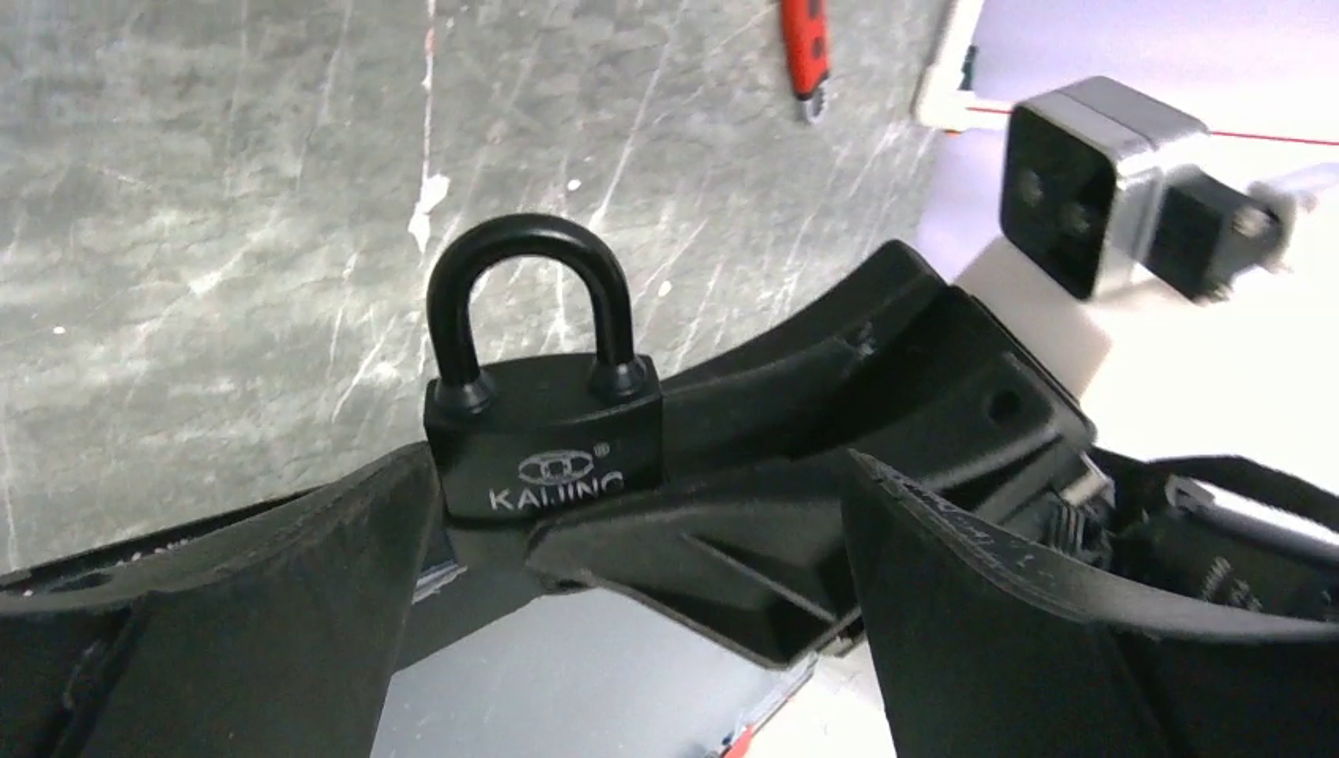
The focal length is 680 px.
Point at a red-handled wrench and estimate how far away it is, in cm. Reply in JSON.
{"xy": [806, 70], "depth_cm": 44.7}
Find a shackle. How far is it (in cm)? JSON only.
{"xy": [513, 236], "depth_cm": 13.0}
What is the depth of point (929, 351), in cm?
18.1
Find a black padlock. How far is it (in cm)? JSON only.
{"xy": [542, 425], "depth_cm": 14.5}
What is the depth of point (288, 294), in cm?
25.8
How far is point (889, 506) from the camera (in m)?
0.118
